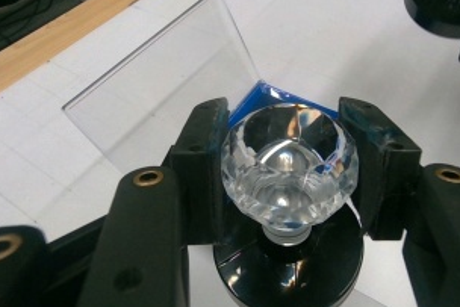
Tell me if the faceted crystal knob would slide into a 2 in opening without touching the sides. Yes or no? yes
